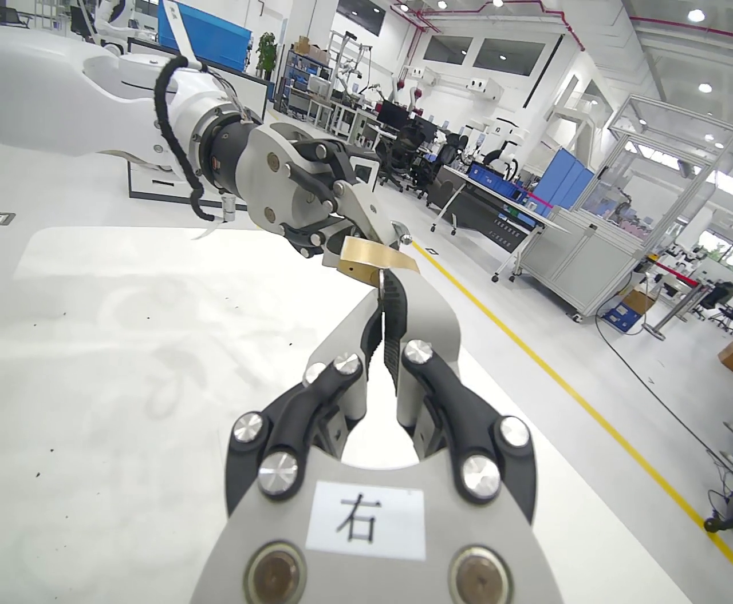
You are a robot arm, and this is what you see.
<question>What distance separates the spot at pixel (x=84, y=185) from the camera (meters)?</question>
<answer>Measured from the camera, the spot at pixel (x=84, y=185) is 1.71 m away.</answer>
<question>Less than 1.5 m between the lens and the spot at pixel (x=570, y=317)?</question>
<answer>No.</answer>
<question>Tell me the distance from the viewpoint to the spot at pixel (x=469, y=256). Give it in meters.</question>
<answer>Relative to the camera, the spot at pixel (x=469, y=256) sits at a depth of 3.06 m.</answer>
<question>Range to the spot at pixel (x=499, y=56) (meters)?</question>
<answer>From the look of it, the spot at pixel (x=499, y=56) is 5.06 m from the camera.</answer>
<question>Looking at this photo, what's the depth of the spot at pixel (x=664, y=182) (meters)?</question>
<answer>The image puts the spot at pixel (x=664, y=182) at a depth of 2.11 m.</answer>
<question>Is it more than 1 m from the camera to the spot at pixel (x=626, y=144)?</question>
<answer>Yes.</answer>
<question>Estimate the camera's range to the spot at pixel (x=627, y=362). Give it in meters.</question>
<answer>The camera's distance to the spot at pixel (x=627, y=362) comes out to 2.24 m.</answer>
